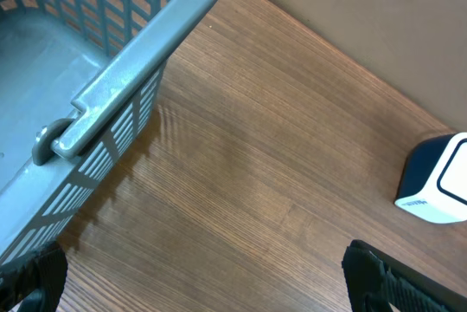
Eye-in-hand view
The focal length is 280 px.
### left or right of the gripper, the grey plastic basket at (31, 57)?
left

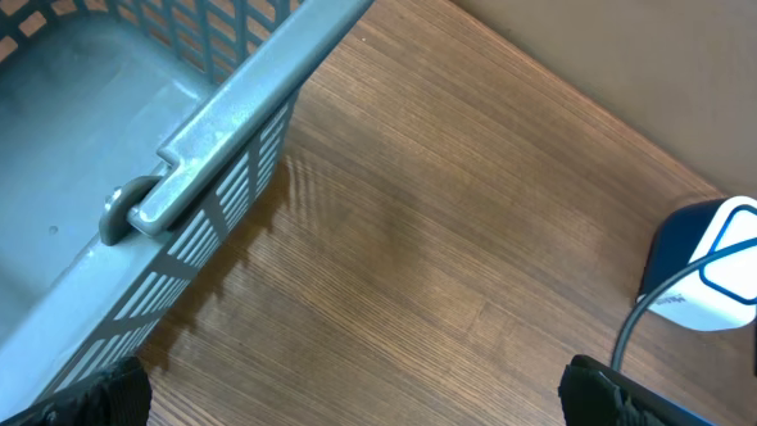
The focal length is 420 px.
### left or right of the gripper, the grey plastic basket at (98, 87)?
left

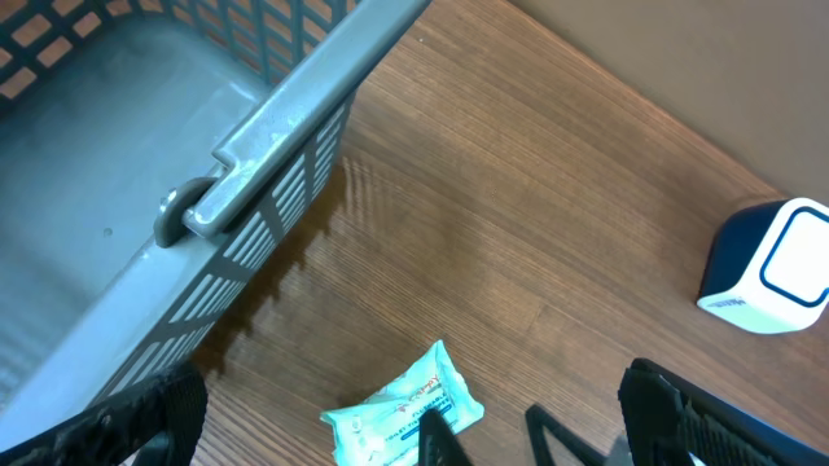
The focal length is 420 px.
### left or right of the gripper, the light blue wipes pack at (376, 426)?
left

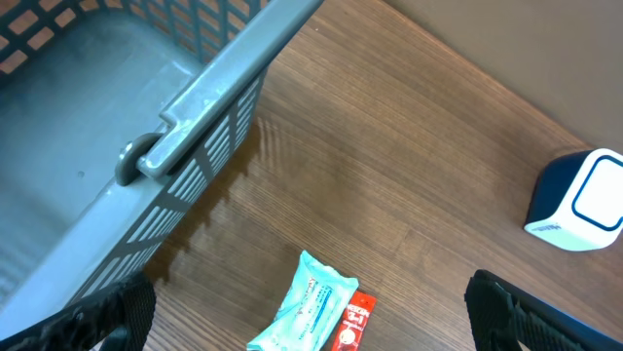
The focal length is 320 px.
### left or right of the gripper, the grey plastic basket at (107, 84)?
left

